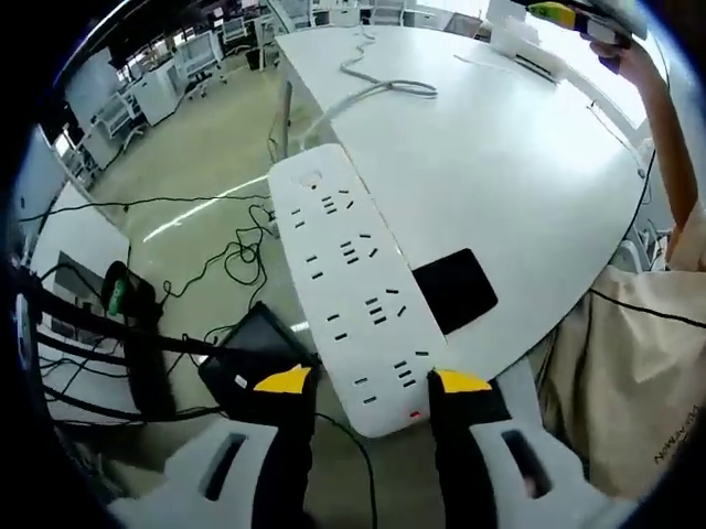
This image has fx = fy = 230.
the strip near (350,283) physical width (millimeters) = 72
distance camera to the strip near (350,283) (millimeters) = 144
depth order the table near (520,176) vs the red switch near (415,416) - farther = table
